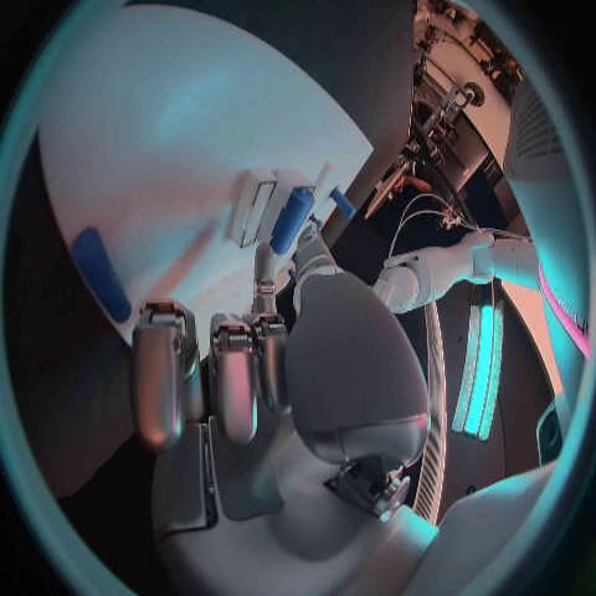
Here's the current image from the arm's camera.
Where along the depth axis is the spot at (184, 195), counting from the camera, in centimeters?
The spot at (184, 195) sits about 7.5 centimeters away.

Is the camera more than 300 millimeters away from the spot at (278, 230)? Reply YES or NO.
NO

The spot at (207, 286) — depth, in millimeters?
It's about 154 millimeters away.

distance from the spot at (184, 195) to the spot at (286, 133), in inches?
It comes to 3.0 inches.

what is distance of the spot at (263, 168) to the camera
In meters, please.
Looks like 0.109 meters.

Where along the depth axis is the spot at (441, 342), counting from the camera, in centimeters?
Around 182.8 centimeters.

